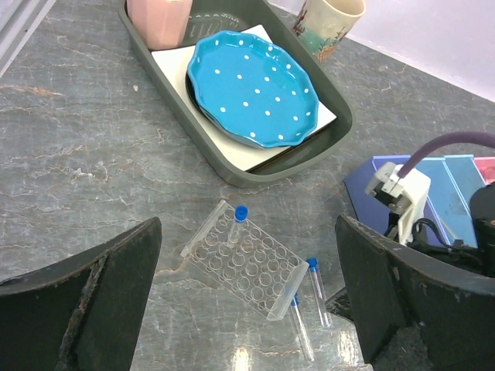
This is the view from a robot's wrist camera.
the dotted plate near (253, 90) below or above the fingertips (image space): above
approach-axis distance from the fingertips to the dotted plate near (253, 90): 30 cm
